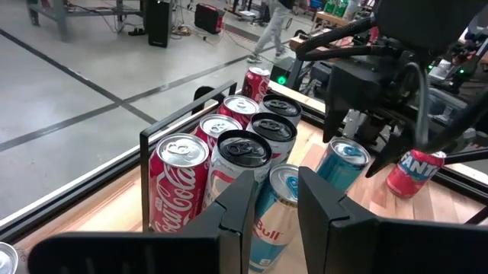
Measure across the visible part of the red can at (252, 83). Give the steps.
Physical size ≈ 6.1 cm
Opposite edges: (244, 81), (267, 87)
Size in pixels = √((267 − 244)² + (87 − 81)²) = 24 px
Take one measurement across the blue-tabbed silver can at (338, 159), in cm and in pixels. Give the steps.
Physical size ≈ 4.7 cm
Opposite edges: (326, 150), (358, 174)
Size in pixels = √((358 − 326)² + (174 − 150)²) = 40 px
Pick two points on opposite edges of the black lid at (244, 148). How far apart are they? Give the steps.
Physical size ≈ 5.3 cm
Opposite edges: (217, 142), (270, 155)
Size in pixels = √((270 − 217)² + (155 − 142)²) = 55 px
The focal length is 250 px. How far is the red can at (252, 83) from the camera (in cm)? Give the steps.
Distance = focal length × physical size / size in pixels = 250 × 6.1 / 24 = 63.5 cm
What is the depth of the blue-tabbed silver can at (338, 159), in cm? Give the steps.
Distance = focal length × physical size / size in pixels = 250 × 4.7 / 40 = 29.4 cm
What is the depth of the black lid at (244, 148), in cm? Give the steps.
Distance = focal length × physical size / size in pixels = 250 × 5.3 / 55 = 24.1 cm
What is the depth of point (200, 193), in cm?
26.6
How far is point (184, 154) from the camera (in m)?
0.260
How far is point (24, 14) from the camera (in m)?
3.250
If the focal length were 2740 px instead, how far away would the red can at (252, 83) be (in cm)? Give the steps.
Distance = focal length × physical size / size in pixels = 2740 × 6.1 / 24 = 696.4 cm
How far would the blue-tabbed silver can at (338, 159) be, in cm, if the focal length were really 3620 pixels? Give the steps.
Distance = focal length × physical size / size in pixels = 3620 × 4.7 / 40 = 425.4 cm
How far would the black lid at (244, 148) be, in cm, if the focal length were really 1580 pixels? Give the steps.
Distance = focal length × physical size / size in pixels = 1580 × 5.3 / 55 = 152.3 cm
